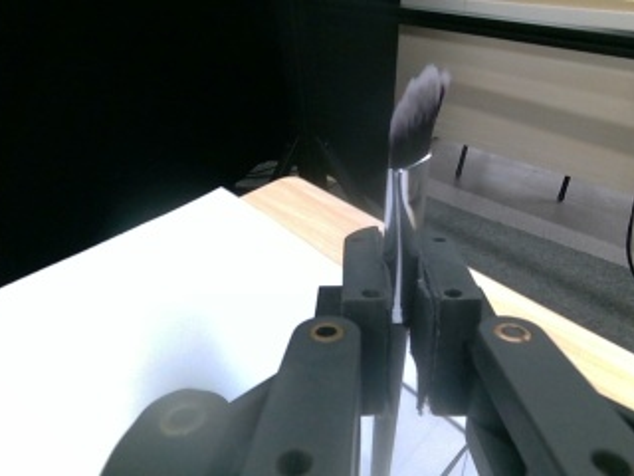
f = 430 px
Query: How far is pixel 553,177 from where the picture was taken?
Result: 167.8 cm
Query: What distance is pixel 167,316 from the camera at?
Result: 37.4 cm
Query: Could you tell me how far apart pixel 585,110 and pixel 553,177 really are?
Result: 62.7 cm
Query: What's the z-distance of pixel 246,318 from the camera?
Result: 36.1 cm
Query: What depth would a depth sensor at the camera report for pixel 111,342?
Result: 35.8 cm
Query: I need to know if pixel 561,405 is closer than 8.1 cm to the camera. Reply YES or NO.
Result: YES
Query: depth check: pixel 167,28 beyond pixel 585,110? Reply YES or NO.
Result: NO
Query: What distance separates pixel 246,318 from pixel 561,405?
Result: 32.4 cm
